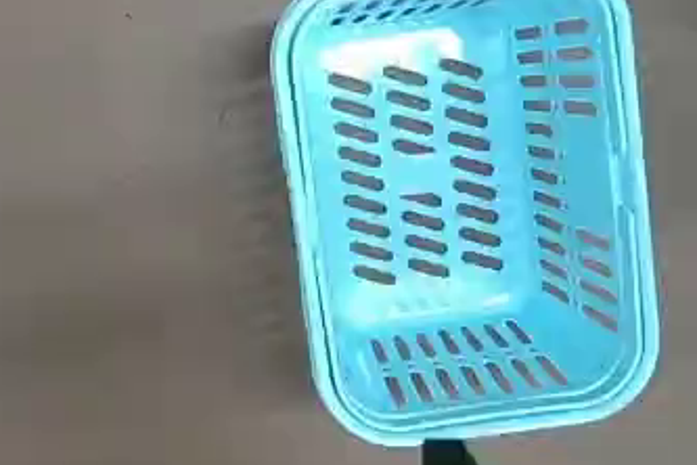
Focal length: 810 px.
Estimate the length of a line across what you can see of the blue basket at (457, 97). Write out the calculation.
Physical size ≈ 19.5 cm
Edge pixels: (294, 220), (642, 173)
Size in the image = √((642 − 294)² + (220 − 173)²) = 351 px
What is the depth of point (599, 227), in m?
0.49
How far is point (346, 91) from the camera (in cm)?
58.9
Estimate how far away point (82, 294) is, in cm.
61.2
